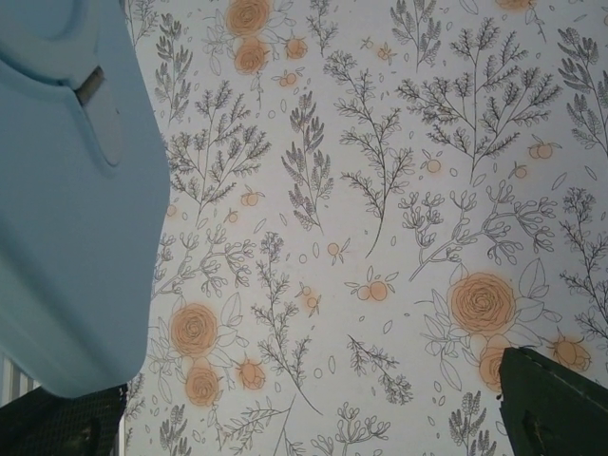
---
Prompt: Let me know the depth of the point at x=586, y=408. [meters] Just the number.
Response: 0.066

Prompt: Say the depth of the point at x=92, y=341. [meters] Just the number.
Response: 0.060

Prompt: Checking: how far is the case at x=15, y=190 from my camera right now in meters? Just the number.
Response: 0.049

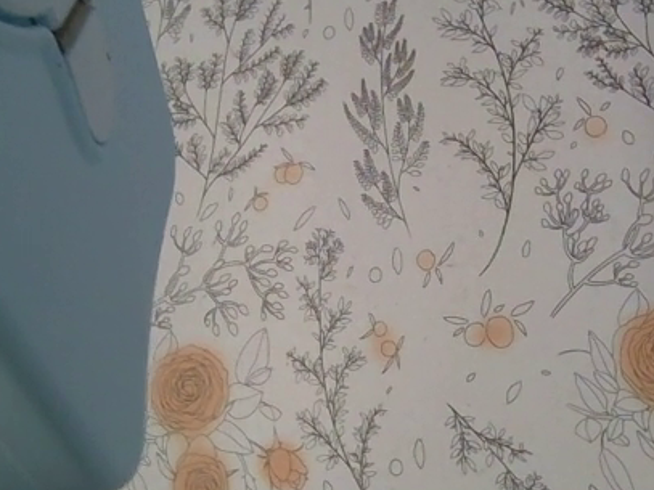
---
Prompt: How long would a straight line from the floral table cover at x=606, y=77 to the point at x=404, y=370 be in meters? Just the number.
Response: 0.148

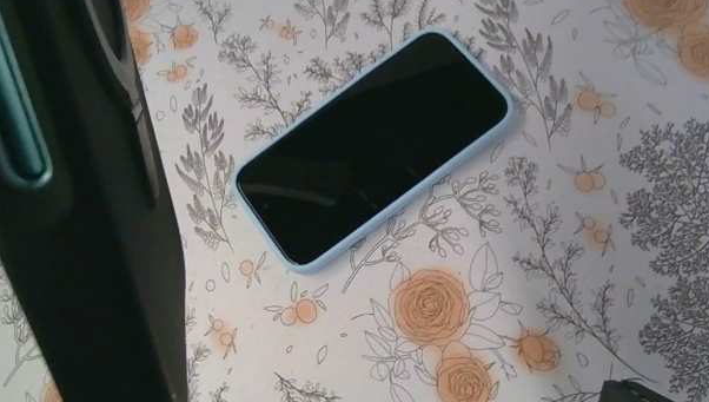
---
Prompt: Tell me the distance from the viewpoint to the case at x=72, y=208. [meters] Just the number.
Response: 0.053

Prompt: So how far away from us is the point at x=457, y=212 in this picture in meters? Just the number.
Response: 0.272

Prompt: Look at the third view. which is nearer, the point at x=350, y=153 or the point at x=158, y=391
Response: point at x=158, y=391

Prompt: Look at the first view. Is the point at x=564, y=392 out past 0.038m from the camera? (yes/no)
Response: yes

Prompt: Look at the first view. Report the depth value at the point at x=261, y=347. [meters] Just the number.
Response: 0.288

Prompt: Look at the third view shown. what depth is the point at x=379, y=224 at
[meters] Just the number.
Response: 0.276

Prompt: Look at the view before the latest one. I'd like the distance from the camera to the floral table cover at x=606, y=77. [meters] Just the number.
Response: 0.275

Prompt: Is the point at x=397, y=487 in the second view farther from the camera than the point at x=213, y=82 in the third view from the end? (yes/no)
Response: no

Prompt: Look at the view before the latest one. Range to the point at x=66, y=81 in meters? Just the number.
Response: 0.079

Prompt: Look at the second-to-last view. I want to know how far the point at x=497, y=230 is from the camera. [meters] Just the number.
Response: 0.282

